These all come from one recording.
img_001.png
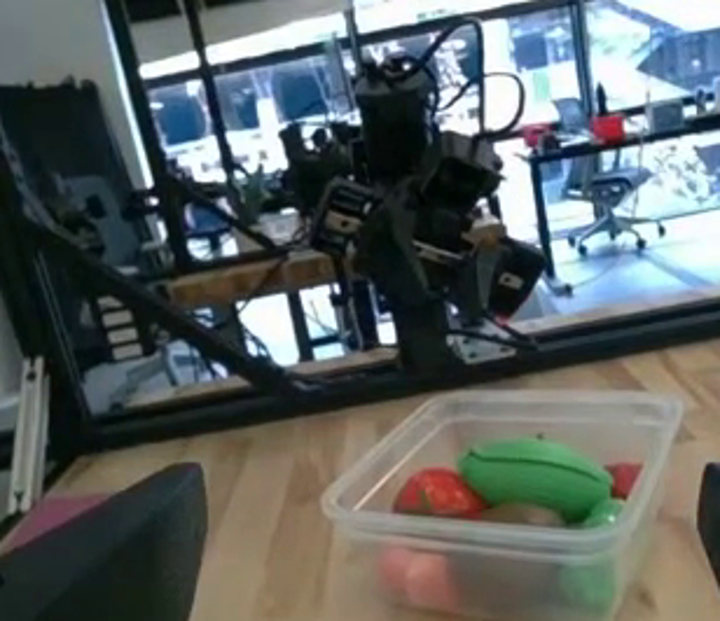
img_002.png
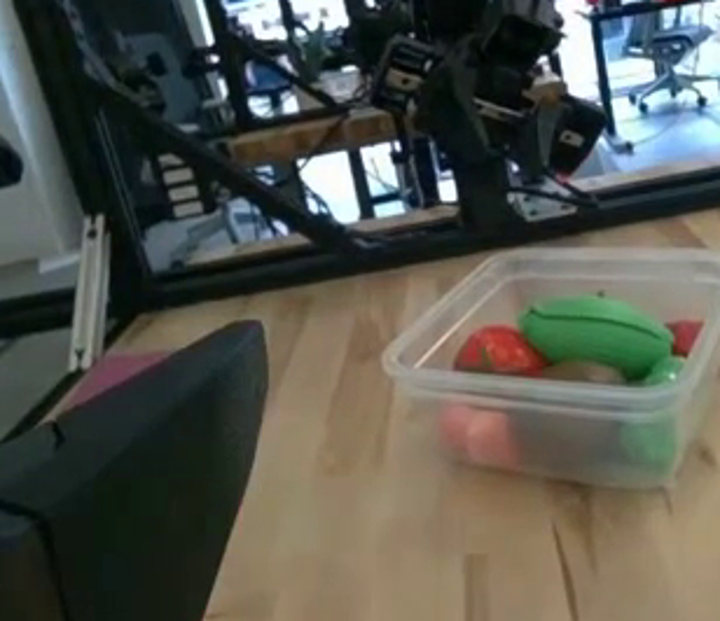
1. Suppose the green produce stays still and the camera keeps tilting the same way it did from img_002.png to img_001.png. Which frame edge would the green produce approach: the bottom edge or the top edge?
The bottom edge.
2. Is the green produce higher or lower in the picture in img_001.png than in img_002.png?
Lower.
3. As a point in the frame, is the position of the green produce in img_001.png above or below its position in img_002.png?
Below.
